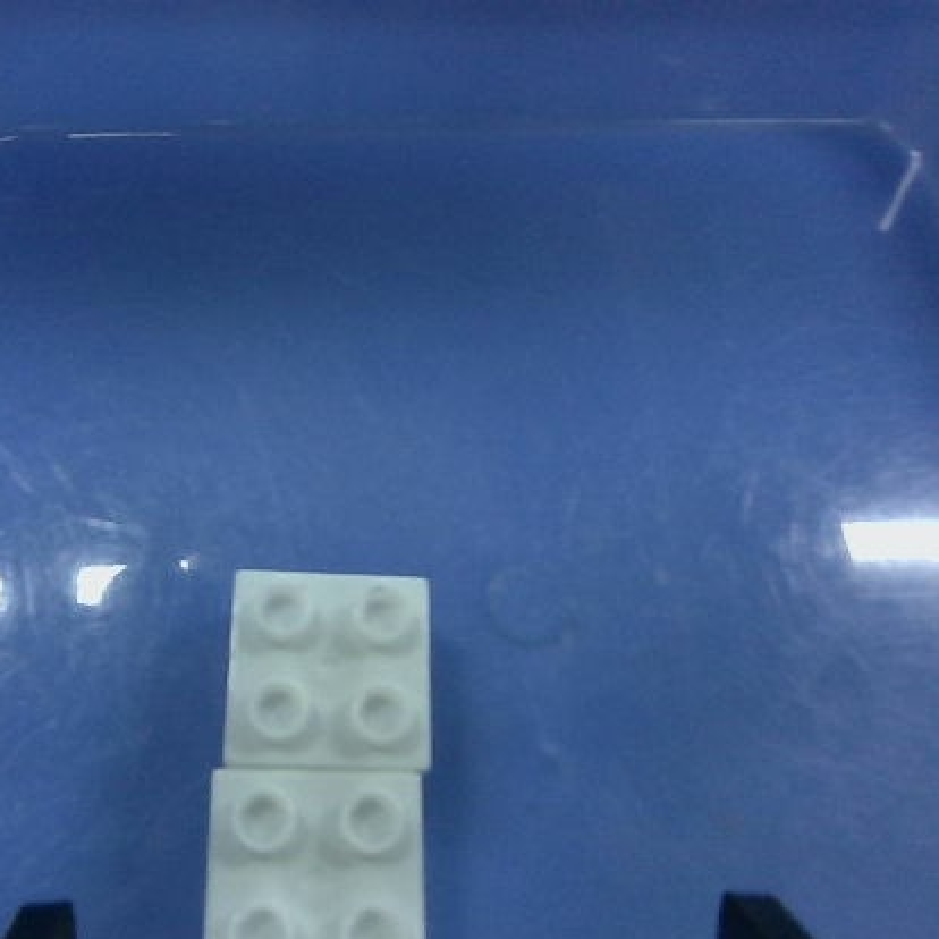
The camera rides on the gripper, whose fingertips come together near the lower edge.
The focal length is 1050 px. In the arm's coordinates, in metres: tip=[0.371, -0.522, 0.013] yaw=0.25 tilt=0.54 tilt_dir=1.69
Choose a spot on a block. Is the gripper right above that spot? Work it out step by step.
Block: at (316, 851)
Going straight down, the gripper lands at: (392, 931)
Gap right in the picture ≈ -0.012 m
Gap up in the picture ≈ 0.010 m
Picture right, in the arm's axes = (cos(yaw), sin(yaw)) = (cos(0.25), sin(0.25)) = (0.969, 0.247)
Picture up, in the arm's axes = (-sin(yaw), cos(yaw)) = (-0.247, 0.969)
Move = gap right × picture right + gap up × picture up = -0.012 × (0.969, 0.247) + 0.010 × (-0.247, 0.969) = (-0.014, 0.007) m
Target = tip + move = (0.371, -0.522) + (-0.014, 0.007) = (0.357, -0.515) m
Distance to move = √((-0.014)² + 0.007²) = 0.016 m
Lined up (within 0.02 m)? 0.016 < 0.02, so yes
